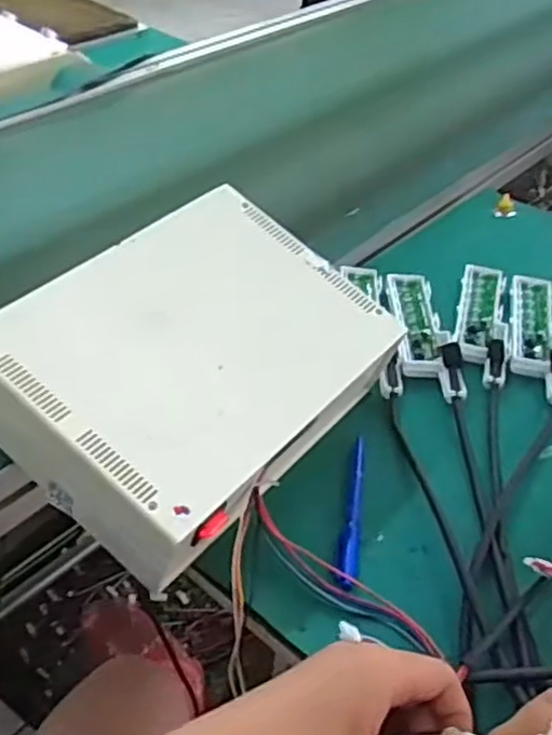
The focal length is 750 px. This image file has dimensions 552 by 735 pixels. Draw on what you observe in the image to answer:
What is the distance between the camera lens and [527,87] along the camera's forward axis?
97.5cm

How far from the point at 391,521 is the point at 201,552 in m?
0.132

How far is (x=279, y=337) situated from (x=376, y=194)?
316mm

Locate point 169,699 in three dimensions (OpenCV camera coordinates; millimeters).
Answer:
(-85, 264, 575)

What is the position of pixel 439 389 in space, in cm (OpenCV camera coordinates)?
(13.1, 1.8, 60.0)

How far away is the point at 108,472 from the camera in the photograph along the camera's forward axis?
0.416 metres

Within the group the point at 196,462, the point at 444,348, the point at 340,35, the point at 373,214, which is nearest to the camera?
the point at 196,462

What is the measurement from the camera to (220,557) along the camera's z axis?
1.562 feet

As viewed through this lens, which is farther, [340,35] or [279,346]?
[340,35]

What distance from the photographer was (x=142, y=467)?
1.393ft

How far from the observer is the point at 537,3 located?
1.240 m

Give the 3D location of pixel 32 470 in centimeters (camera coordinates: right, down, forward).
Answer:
(-15.7, 6.6, 47.6)

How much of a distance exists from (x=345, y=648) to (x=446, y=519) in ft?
0.626

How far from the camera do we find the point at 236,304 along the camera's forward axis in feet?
1.780

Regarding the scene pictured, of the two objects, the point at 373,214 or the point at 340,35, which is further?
the point at 340,35

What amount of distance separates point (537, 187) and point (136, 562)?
50.60 inches

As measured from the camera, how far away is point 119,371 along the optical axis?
1.511 feet

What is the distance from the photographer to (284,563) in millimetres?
474

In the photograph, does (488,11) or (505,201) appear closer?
(505,201)

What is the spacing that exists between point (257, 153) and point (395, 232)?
0.209m

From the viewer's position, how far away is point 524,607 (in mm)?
460

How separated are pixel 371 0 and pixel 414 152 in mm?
511

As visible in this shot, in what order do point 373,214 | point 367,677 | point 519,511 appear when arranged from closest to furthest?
point 367,677, point 519,511, point 373,214
